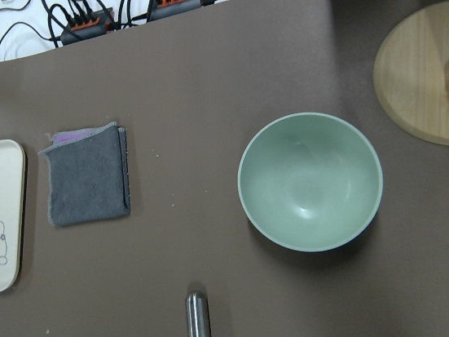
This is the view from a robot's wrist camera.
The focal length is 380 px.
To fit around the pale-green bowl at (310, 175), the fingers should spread 13.3 cm.
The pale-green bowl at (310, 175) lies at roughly 40.9 cm from the camera.
